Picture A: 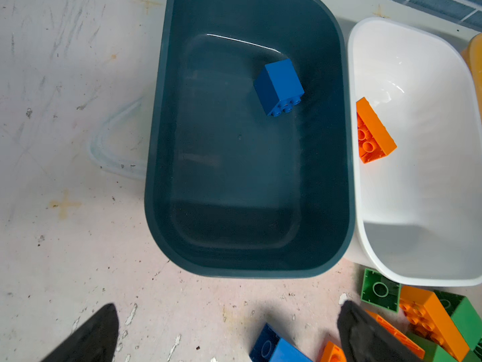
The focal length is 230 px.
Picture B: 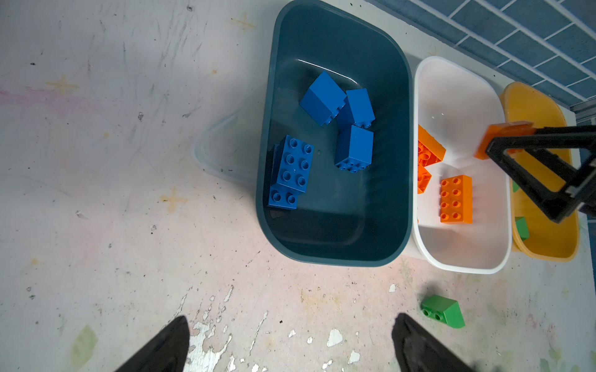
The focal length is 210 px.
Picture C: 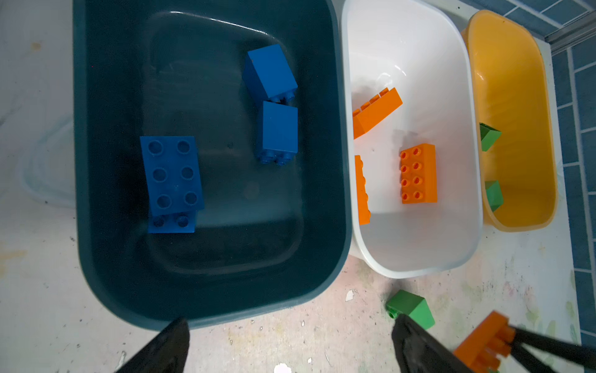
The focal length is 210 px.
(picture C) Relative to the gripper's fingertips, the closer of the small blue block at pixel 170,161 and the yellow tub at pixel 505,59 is the small blue block.
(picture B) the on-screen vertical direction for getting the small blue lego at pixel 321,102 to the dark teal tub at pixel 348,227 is down
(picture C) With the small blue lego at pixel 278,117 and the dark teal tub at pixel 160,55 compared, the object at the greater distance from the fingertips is the dark teal tub.
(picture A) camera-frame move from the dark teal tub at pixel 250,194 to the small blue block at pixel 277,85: 1.1 inches to the right, 4.1 inches up and 0.2 inches back
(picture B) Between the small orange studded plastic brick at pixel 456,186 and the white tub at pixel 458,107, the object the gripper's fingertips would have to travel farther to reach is the white tub.
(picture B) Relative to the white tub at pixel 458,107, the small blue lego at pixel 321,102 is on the left in the image.
